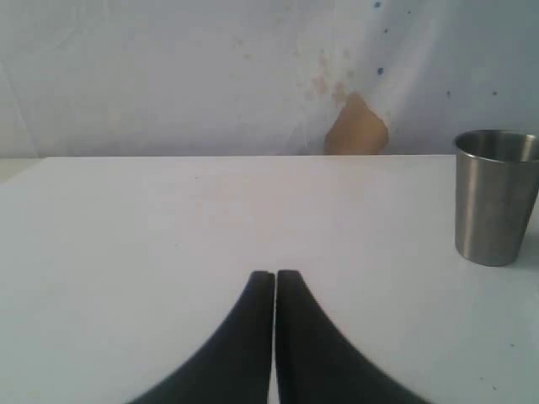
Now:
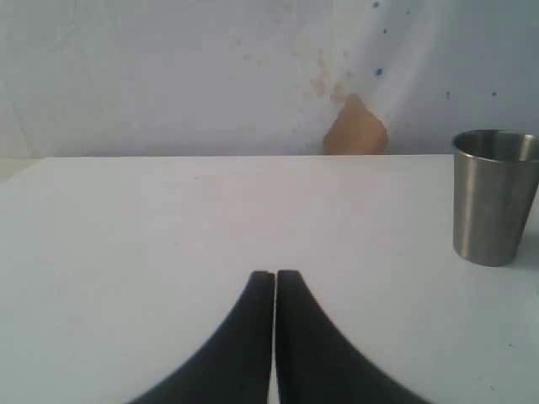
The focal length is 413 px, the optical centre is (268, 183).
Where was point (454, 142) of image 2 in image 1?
[456, 142]
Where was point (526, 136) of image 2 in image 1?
[528, 137]
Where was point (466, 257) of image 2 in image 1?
[468, 258]
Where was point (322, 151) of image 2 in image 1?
[324, 150]
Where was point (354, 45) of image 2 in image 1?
[356, 44]
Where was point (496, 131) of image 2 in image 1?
[497, 131]
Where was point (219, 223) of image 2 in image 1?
[220, 223]
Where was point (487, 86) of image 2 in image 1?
[488, 85]
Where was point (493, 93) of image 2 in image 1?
[494, 93]
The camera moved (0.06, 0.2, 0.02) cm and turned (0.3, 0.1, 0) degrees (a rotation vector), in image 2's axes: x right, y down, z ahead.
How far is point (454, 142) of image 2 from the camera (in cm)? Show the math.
Same point in image 1: (456, 142)
Lens distortion: small
With the camera's turn undone = (456, 142) rotated by (-0.3, -0.1, 0) degrees = (455, 144)
Parallax in y = 144 - 142 = 2 px, too small to triangulate
Depth by eye ≈ 41.4 cm
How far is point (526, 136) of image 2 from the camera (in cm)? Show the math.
Same point in image 1: (528, 137)
Lens distortion: small
With the camera's turn undone = (528, 137) rotated by (-0.3, -0.1, 0) degrees = (527, 139)
Parallax in y = 139 - 136 = 3 px, too small to triangulate
Depth by eye ≈ 41.6 cm
